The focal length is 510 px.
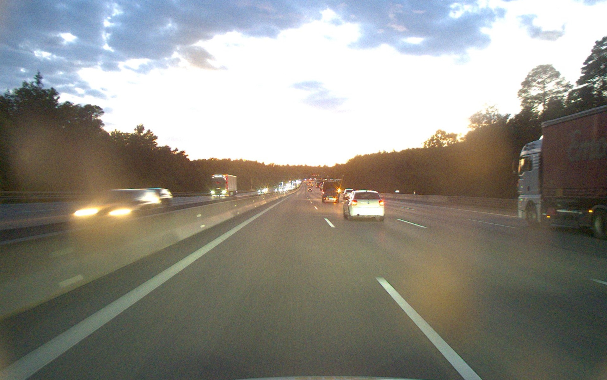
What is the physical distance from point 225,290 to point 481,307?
364 centimetres

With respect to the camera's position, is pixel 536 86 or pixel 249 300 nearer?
pixel 249 300

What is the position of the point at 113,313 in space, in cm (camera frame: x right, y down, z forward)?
(-237, 146, 621)

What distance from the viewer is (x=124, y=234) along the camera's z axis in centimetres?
1019

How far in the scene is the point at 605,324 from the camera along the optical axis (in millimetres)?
5871

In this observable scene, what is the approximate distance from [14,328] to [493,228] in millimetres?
17671

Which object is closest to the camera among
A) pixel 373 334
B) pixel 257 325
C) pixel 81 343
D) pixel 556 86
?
pixel 81 343

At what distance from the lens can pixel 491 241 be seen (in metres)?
15.0

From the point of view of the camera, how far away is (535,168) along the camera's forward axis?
2105cm

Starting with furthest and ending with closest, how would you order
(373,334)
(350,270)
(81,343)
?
(350,270) > (373,334) > (81,343)

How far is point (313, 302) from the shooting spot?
683 centimetres

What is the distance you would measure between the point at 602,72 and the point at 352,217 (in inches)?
2316

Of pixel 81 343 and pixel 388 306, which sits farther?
pixel 388 306

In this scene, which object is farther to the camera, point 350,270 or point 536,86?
point 536,86

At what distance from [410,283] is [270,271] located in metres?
2.59

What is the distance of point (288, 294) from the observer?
7372 mm

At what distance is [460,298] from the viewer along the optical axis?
723cm

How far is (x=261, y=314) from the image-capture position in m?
6.19

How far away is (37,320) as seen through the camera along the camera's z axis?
5.84 metres

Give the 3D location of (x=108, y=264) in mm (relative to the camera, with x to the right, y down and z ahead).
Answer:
(-3507, 1296, 8942)

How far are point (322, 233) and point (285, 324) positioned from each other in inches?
457

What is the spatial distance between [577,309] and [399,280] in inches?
110

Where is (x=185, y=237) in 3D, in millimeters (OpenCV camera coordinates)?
(-3583, 1388, 14854)
